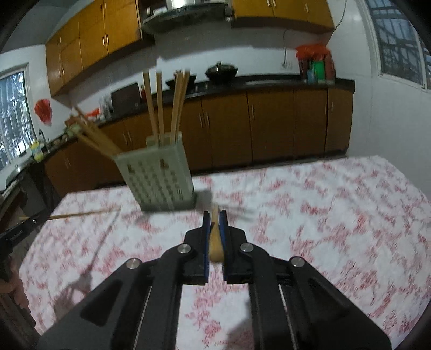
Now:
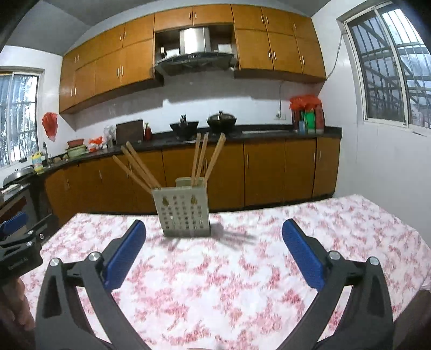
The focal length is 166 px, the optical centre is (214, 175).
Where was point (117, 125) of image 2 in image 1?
[112, 93]
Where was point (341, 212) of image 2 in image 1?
[364, 177]
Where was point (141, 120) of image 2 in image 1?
[135, 83]
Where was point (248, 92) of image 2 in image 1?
[249, 42]
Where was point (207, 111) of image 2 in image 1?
[205, 64]
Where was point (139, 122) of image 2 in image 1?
[134, 86]
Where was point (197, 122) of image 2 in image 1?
[194, 76]
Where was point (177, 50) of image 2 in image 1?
[164, 8]
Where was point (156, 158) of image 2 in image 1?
hidden
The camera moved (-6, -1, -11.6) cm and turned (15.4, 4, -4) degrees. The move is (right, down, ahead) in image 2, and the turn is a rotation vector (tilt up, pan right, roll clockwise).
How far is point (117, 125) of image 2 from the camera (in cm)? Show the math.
In image 1: (112, 93)
Lens distortion: too large to triangulate
Depth: about 188.8 cm
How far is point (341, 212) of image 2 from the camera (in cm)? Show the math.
In image 1: (364, 177)
Lens distortion: too large to triangulate
Depth: about 43.2 cm
